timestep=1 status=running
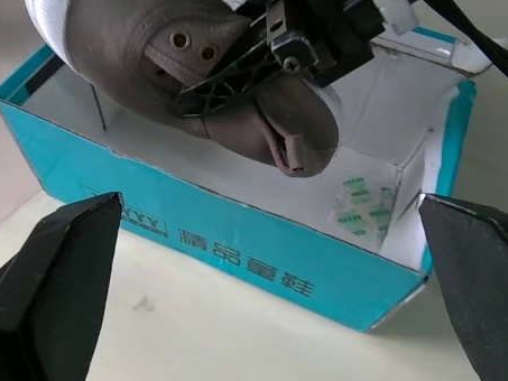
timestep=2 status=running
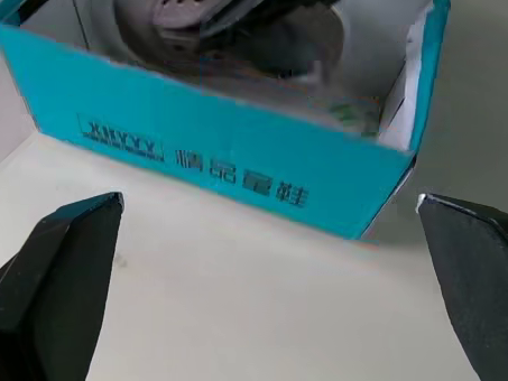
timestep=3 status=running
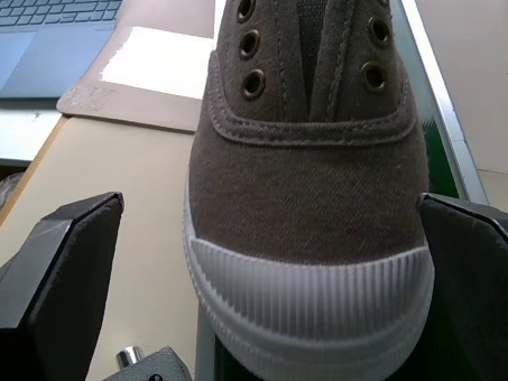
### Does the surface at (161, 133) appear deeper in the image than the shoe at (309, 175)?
Yes

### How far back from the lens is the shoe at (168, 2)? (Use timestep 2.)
Approximately 261 mm

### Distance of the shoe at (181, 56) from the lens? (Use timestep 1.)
Approximately 172 mm

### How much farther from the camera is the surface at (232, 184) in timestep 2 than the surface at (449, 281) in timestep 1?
160 mm

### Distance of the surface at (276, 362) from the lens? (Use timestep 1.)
Approximately 232 mm

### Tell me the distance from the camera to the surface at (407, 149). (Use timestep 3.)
Approximately 111 mm

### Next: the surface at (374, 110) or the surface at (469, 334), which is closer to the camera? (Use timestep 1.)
The surface at (469, 334)

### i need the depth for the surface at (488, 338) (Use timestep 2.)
Approximately 78 mm

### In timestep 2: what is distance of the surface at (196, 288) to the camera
Approximately 243 mm

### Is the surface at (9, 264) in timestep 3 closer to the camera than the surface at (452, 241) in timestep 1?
Yes

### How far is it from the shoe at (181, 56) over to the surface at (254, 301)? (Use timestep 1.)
Approximately 143 mm

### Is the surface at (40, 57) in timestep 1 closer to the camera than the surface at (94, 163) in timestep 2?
Yes

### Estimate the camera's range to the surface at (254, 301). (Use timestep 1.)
Approximately 251 mm

